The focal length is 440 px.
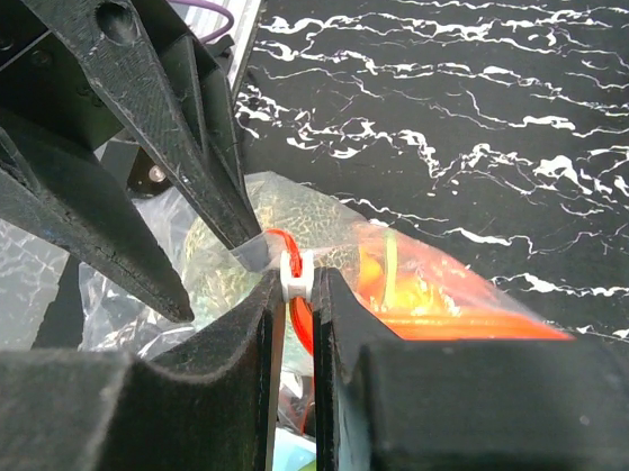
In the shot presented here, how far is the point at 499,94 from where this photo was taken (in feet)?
1.558

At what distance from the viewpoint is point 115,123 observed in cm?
16.6

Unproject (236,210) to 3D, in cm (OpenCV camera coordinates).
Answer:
(-2.3, -0.8, 13.4)

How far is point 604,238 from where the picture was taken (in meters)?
0.417

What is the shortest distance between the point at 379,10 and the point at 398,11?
2.3 centimetres

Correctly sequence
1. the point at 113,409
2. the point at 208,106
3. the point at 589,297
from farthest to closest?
the point at 589,297, the point at 208,106, the point at 113,409

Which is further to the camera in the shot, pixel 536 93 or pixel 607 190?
pixel 536 93

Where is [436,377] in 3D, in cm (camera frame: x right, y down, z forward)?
(0.9, 1.0, 3.3)

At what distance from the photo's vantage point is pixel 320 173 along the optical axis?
47.0 cm

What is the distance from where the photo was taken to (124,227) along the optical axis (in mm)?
143

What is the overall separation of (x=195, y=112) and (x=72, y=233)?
5.0cm

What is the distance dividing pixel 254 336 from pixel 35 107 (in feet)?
0.370

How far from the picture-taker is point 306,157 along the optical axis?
0.478m

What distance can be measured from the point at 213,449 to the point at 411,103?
0.476 m

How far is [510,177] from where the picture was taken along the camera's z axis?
0.446 metres

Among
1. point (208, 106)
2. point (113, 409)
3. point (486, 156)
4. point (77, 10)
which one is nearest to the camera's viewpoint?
point (113, 409)

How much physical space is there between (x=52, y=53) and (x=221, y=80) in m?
0.055

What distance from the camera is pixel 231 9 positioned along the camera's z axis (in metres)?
0.554

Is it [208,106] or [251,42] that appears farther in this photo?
[251,42]

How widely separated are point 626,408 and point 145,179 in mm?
506

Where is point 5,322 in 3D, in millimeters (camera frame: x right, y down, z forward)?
(-318, 89, 460)

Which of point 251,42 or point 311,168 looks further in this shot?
point 251,42

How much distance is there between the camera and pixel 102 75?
0.108m
